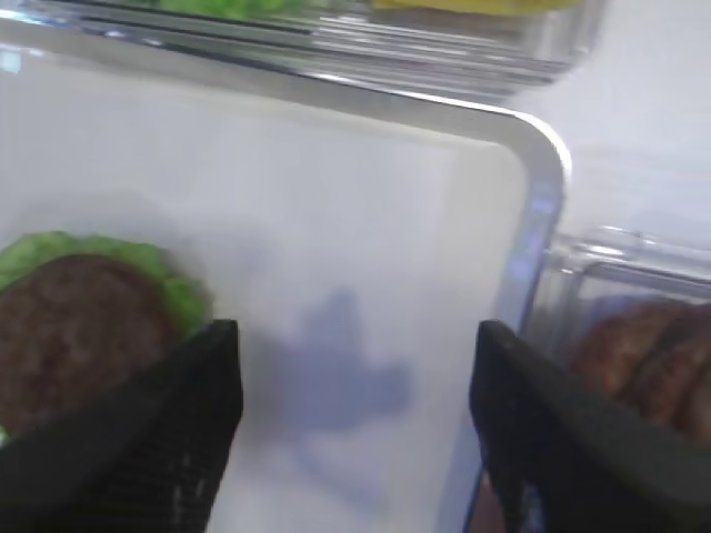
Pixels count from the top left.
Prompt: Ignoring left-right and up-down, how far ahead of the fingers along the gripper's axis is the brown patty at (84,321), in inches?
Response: 3.9

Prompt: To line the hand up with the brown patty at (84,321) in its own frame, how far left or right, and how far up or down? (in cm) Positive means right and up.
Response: (-11.4, -4.4)

